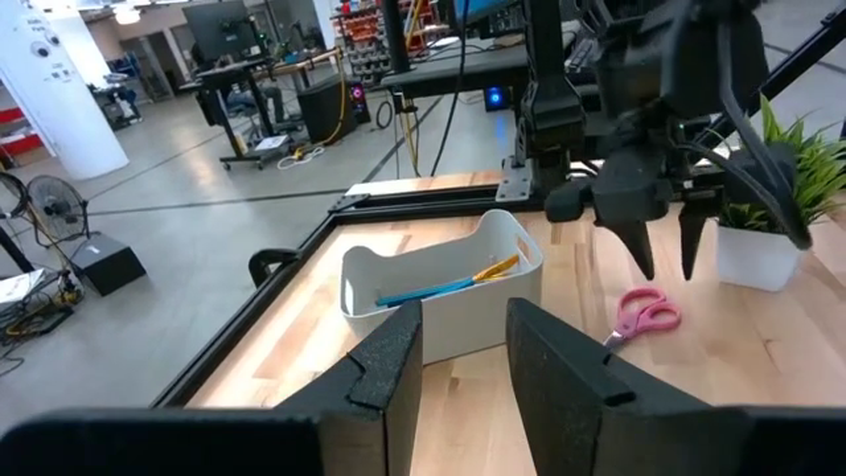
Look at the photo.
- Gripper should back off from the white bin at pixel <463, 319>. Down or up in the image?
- Up
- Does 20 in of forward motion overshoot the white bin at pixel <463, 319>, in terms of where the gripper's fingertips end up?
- Yes
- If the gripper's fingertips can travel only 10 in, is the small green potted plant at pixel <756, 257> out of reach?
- Yes
